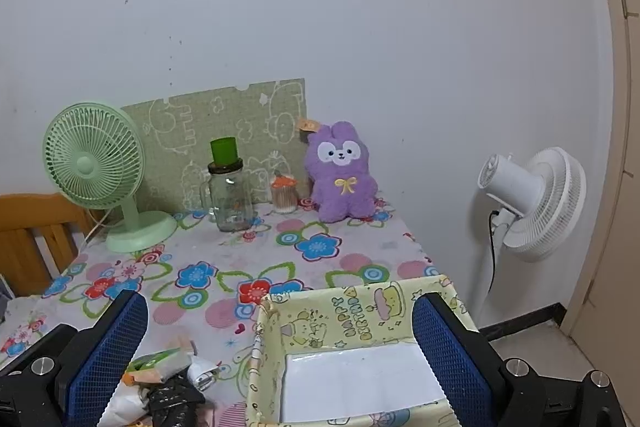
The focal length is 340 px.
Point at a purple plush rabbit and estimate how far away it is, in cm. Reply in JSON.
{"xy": [344, 189], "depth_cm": 66.4}
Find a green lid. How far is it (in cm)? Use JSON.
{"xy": [225, 155], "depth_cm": 65.1}
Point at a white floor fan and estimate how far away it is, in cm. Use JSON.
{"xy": [542, 194], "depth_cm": 60.4}
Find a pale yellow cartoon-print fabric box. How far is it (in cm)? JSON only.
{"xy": [368, 316], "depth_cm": 33.2}
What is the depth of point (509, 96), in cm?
72.4
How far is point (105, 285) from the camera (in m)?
0.55
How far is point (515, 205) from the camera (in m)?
0.65
